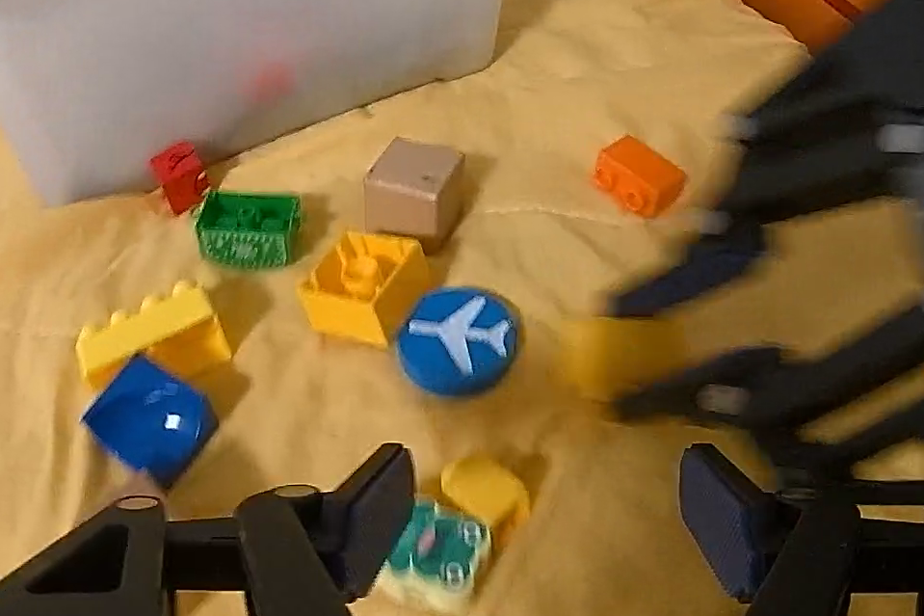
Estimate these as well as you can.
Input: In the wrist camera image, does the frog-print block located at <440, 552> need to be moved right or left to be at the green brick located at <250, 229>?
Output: left
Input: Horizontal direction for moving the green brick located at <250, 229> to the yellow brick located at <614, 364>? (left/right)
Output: right
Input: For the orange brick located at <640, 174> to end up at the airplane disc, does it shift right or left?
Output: left
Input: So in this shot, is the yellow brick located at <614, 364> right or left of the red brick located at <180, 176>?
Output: right
